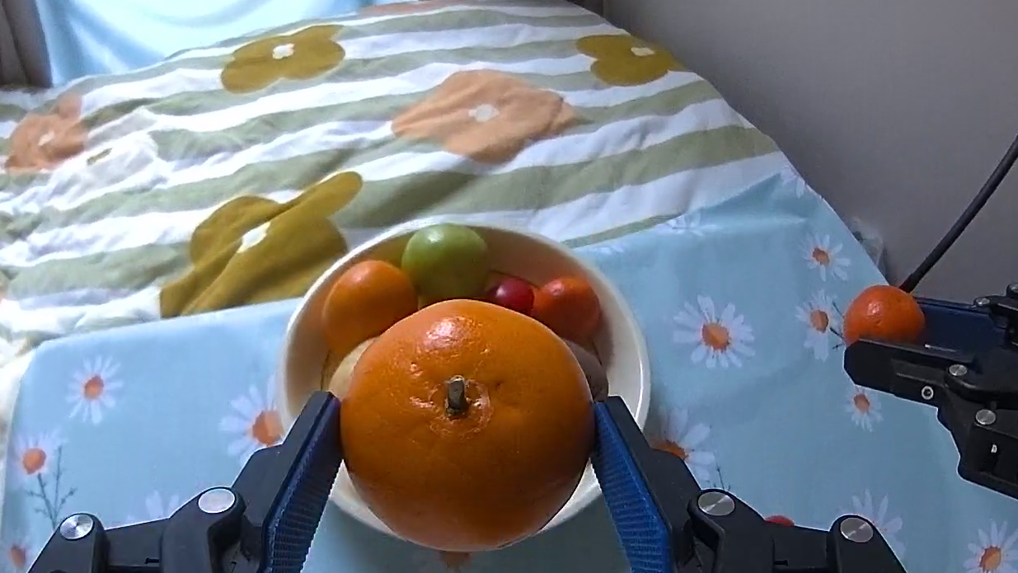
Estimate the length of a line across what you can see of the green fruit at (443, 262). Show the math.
True span ≈ 5.0 cm
Opposite edges: (401, 266), (488, 258)
Span in pixels = √((488 − 401)² + (266 − 258)²) = 87 px
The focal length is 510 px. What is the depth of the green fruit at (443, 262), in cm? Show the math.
Depth = focal length × true span / span in pixels = 510 × 5.0 / 87 = 29.3 cm
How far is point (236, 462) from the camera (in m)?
0.25
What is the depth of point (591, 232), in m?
0.63
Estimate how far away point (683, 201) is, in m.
0.64
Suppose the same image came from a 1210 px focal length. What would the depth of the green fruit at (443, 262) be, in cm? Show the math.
Depth = focal length × true span / span in pixels = 1210 × 5.0 / 87 = 69.5 cm
